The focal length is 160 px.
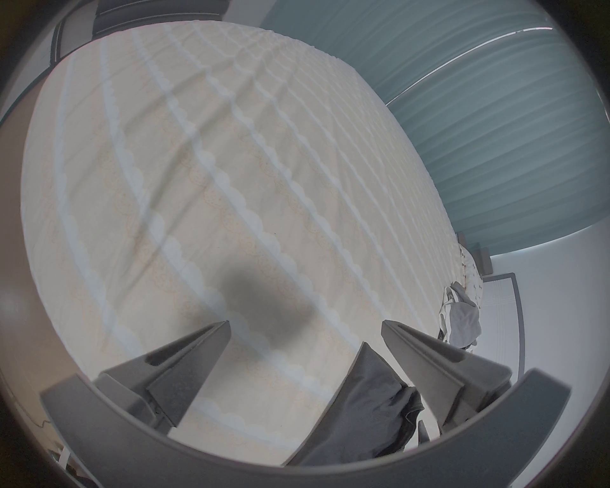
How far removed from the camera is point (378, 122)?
0.520m

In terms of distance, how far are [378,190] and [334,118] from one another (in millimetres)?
193

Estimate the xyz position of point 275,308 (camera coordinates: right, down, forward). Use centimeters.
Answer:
(-2.8, 6.3, 15.6)

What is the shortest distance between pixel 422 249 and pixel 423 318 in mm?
198

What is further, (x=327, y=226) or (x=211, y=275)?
(x=327, y=226)

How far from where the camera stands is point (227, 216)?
14.9cm

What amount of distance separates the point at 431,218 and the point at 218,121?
768 mm

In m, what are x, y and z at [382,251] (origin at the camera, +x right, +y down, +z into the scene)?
(0.143, 0.014, 0.285)

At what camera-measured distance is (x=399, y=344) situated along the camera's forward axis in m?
0.069

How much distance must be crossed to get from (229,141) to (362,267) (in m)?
0.248

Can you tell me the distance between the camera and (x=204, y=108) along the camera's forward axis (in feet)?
0.493

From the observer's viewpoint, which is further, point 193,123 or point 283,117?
point 283,117

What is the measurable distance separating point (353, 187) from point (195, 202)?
0.804ft

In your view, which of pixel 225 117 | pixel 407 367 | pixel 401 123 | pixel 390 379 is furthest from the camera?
pixel 401 123

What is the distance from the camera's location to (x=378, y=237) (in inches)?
11.31

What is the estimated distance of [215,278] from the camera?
0.131m

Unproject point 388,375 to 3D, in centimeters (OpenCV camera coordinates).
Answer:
(13.8, 21.6, 20.9)

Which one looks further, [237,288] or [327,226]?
[327,226]

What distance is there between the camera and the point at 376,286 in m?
0.254

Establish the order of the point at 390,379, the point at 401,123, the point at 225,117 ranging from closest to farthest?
the point at 225,117, the point at 390,379, the point at 401,123

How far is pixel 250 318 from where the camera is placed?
5.50 inches

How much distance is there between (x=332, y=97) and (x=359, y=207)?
34.3 cm

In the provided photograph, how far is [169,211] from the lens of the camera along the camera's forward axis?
0.390 ft
